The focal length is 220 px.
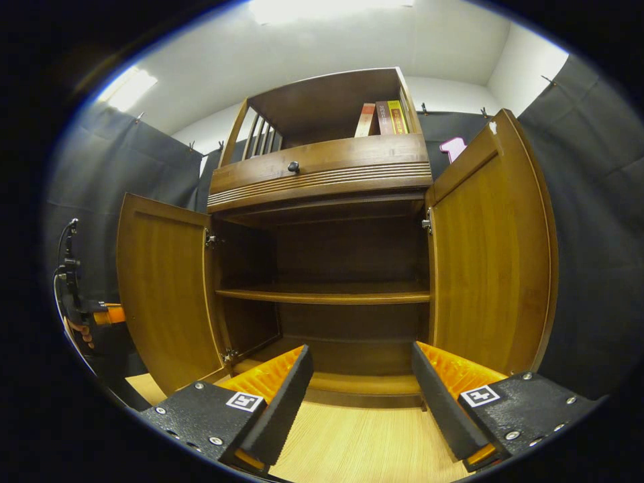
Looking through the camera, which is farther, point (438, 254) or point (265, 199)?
point (265, 199)

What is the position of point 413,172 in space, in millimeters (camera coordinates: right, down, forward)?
(184, -163, 392)

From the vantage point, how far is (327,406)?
1.608 feet

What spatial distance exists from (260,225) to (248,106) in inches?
22.96

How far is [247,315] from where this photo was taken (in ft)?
2.279

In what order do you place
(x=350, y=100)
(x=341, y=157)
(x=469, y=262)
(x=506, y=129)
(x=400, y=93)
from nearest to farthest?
(x=506, y=129), (x=469, y=262), (x=341, y=157), (x=400, y=93), (x=350, y=100)

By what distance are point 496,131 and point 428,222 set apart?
27.6cm

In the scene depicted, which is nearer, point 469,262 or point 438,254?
point 469,262

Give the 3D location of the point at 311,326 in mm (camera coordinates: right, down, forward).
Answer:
(-56, 424, 884)

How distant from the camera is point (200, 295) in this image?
1.675 ft

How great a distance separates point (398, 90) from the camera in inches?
24.04

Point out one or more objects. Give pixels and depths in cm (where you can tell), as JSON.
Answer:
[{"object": "double-door shoe cabinet", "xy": [325, 269], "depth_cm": 84.1}, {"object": "pale wooden floor", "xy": [357, 443]}]

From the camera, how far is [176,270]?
0.464 metres

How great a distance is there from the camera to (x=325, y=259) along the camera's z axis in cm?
84.7

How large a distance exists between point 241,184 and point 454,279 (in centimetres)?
54.0

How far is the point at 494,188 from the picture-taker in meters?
0.148

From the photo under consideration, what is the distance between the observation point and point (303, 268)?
2.856 feet

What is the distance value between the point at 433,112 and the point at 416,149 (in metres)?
0.993
